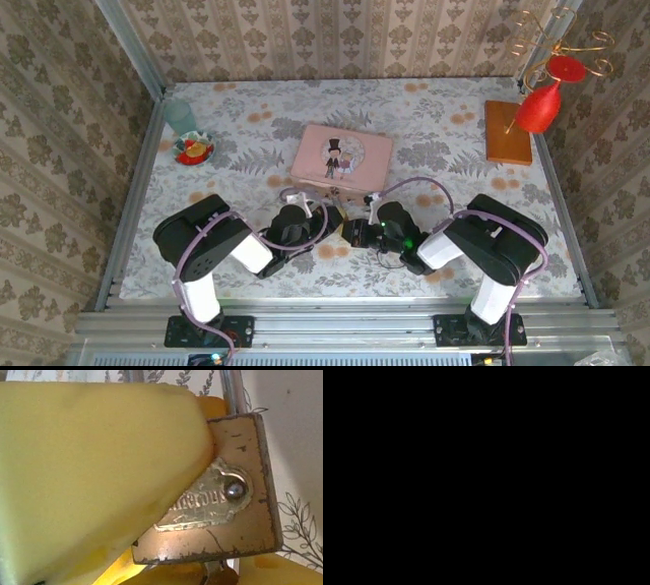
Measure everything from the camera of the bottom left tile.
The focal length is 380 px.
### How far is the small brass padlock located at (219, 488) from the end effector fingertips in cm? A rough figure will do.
Around 3 cm to the small brass padlock located at (219, 488).

